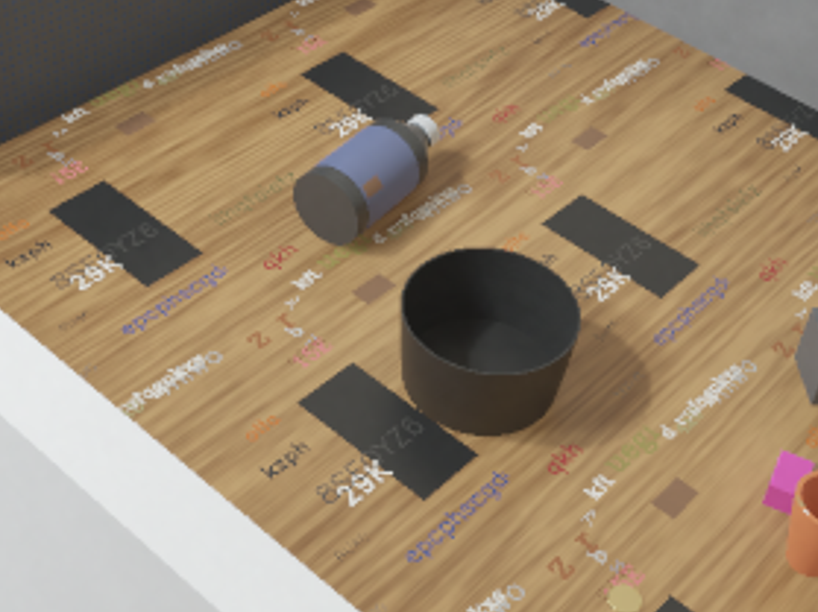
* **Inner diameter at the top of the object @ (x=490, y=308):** 130 millimeters
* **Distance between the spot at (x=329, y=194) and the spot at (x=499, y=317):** 171 millimeters
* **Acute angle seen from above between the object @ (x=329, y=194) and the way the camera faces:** 31°
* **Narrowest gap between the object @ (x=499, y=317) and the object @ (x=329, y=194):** 95 millimeters
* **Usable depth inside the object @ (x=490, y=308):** 70 millimeters
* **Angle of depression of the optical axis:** 44°
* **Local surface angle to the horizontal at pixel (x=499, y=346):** 0°
